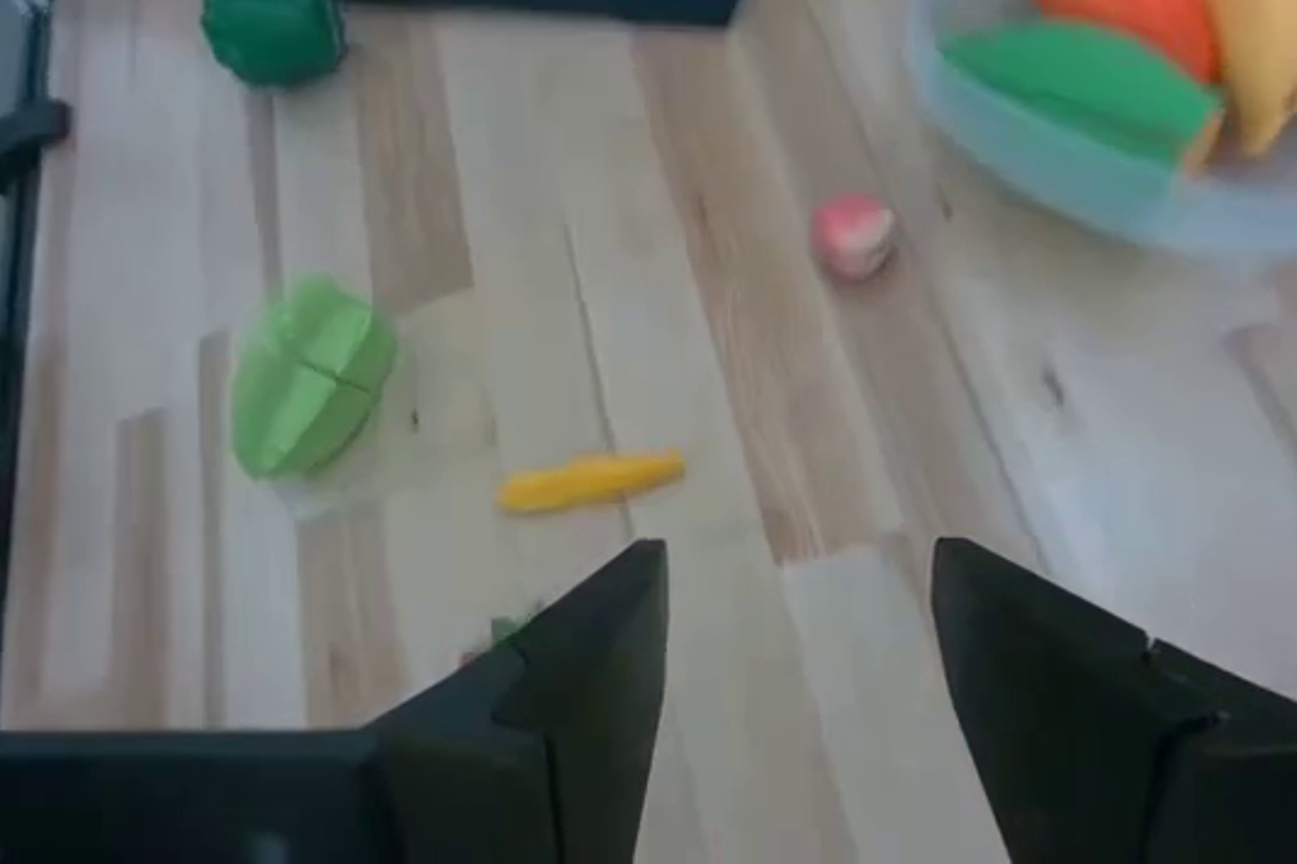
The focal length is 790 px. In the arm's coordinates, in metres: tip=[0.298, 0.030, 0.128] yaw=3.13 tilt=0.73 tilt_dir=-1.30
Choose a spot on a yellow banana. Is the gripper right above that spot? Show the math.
Yellow banana: at (1278, 27)
Where the gripper would land: (877, 645)
Offset right in the picture ≈ 0.130 m
Offset up in the picture ≈ 0.170 m
Picture right, in the arm's axes = (cos(yaw), sin(yaw)) = (cos(3.13), sin(3.13)) = (-1.000, 0.012)
Picture up, in the arm's axes = (-sin(yaw), cos(yaw)) = (-0.012, -1.000)
Move = offset right × picture right + offset up × picture up = 0.130 × (-1.000, 0.012) + 0.170 × (-0.012, -1.000) = (-0.132, -0.168) m
New position = tip + move = (0.298, 0.030) + (-0.132, -0.168) = (0.166, -0.138) m
Length of the move = √((-0.132)² + (-0.168)²) = 0.214 m
Lined up (within 0.02 m)? 0.214 ≥ 0.02, so no
